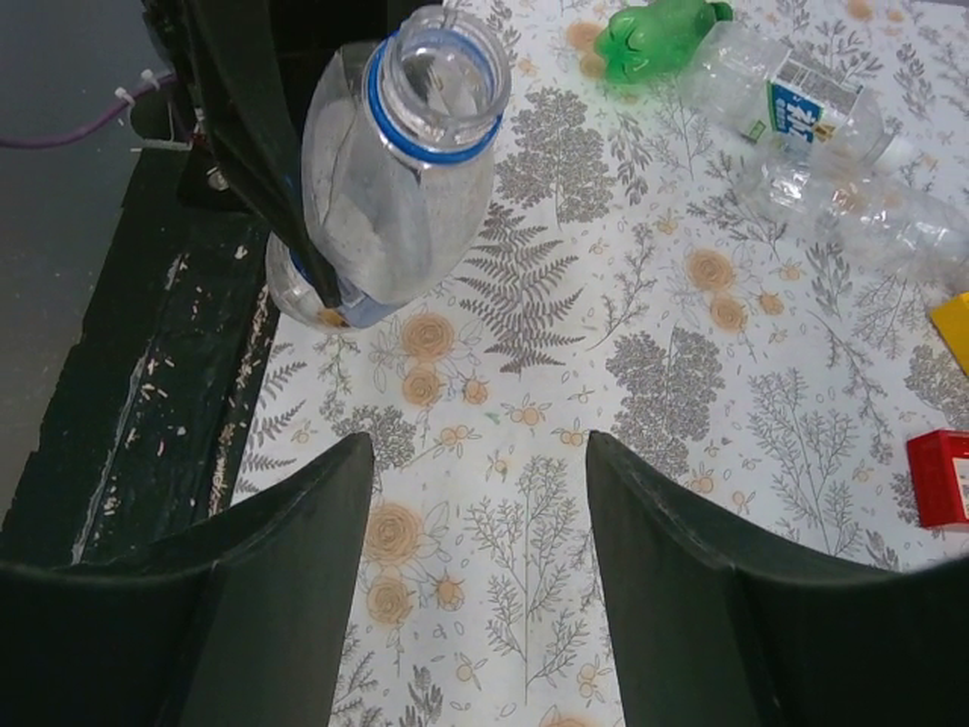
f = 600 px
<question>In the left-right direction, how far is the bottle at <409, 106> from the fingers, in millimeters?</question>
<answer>Left: 15 mm.</answer>
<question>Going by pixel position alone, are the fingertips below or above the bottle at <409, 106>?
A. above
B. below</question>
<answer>B</answer>
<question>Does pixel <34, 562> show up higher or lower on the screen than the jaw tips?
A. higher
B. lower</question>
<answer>B</answer>
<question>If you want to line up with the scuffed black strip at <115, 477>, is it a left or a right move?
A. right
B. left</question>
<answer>B</answer>
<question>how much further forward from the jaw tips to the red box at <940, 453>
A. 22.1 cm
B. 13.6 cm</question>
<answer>B</answer>
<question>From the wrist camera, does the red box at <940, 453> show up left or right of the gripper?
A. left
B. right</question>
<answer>B</answer>
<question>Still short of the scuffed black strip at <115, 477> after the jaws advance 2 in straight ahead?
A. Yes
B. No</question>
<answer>A</answer>
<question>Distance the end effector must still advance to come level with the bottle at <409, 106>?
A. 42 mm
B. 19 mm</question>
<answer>A</answer>
